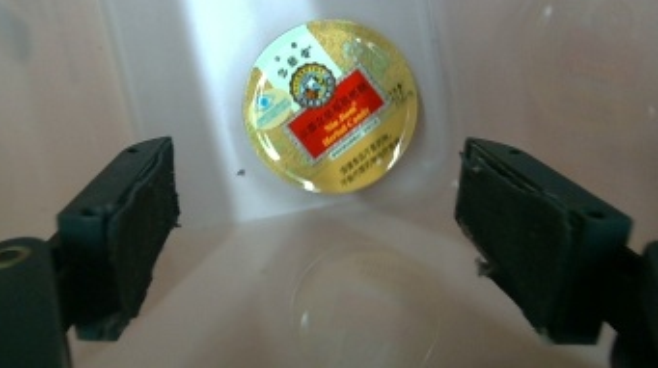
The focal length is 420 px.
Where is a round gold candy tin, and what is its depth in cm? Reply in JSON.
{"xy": [332, 95], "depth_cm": 16.6}
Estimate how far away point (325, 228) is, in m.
0.198
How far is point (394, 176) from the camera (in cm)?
19.3
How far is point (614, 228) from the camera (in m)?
0.064
